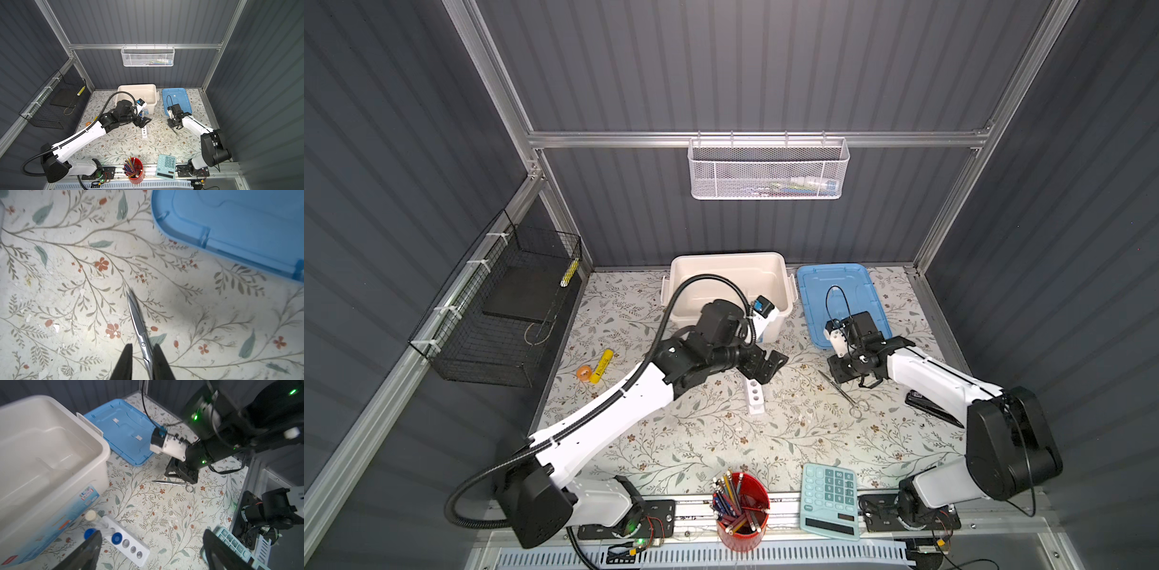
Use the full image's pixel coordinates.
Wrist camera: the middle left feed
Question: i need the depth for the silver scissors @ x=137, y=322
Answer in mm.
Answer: Approximately 152 mm

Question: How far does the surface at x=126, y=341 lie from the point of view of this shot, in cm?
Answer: Approximately 15 cm

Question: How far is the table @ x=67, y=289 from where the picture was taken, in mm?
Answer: Approximately 145 mm

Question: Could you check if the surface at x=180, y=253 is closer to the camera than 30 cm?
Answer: Yes

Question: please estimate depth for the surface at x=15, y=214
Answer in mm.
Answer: Approximately 135 mm

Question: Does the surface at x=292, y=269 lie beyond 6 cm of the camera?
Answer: Yes

